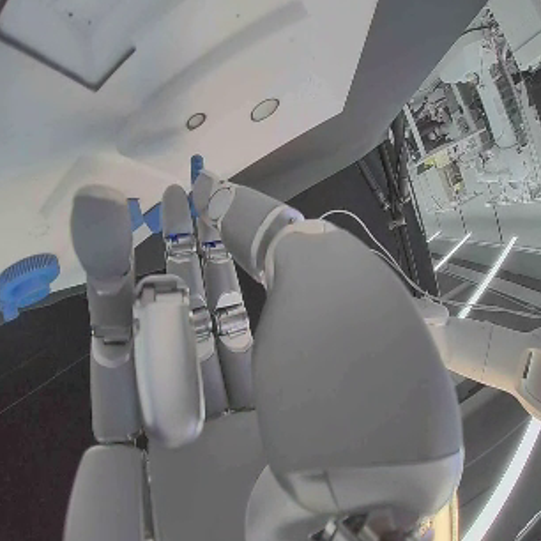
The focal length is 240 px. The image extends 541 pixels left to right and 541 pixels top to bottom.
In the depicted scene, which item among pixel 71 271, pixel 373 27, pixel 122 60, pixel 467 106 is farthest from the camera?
pixel 467 106

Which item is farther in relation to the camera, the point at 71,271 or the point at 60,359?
the point at 60,359

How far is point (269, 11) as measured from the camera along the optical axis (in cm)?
8.0

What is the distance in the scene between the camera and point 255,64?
107 millimetres

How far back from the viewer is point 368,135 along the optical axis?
1.305ft

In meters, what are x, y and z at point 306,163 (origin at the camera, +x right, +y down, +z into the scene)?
(0.061, -0.145, 0.386)

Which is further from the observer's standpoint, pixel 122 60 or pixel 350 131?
pixel 350 131

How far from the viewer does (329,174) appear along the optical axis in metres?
0.599

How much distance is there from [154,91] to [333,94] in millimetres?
158

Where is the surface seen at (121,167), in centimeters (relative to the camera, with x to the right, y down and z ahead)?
(-9.0, -5.0, 12.1)

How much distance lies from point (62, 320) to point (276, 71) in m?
0.879

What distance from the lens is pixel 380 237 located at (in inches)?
25.84

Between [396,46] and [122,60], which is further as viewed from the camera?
[396,46]

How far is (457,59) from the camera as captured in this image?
1358 millimetres

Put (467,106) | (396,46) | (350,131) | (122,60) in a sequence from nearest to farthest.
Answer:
1. (122,60)
2. (396,46)
3. (350,131)
4. (467,106)

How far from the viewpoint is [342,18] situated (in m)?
0.100

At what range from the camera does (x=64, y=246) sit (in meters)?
0.161

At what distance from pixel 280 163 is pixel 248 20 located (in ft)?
0.774

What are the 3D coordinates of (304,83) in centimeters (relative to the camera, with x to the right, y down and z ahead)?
(2.5, -10.7, 15.0)

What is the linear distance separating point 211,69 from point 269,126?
9.6 centimetres

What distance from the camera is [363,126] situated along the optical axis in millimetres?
330

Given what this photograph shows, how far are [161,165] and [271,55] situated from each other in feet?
0.297
